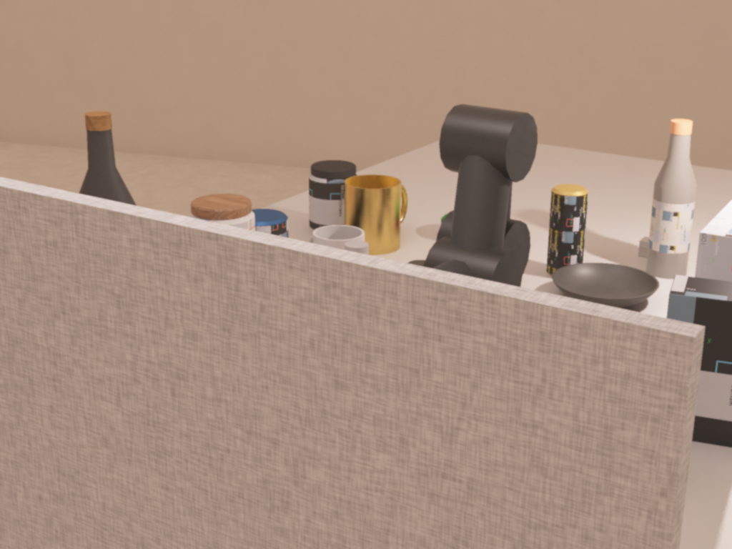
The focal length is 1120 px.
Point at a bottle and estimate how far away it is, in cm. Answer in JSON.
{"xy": [673, 207], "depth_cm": 162.9}
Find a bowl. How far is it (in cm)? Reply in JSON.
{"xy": [605, 283], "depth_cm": 162.6}
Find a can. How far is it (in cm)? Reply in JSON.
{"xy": [566, 226], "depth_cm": 162.8}
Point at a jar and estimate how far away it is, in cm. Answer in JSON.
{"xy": [328, 191], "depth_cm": 182.8}
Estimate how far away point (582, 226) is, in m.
1.635
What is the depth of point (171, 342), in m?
0.890
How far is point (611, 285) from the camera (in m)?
1.621
